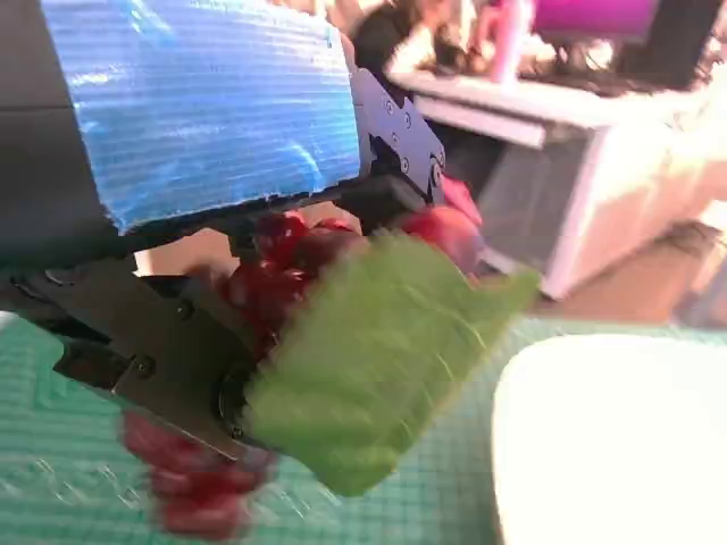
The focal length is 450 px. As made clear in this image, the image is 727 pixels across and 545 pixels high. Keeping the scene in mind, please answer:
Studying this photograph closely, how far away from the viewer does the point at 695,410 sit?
0.276m

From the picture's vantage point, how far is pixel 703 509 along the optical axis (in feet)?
0.765

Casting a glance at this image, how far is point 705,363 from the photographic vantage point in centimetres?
27.6

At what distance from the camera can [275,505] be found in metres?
0.219

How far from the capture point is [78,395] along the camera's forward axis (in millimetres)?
267

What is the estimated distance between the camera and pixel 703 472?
253 mm

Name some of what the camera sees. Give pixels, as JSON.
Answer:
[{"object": "mat", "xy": [68, 500]}]
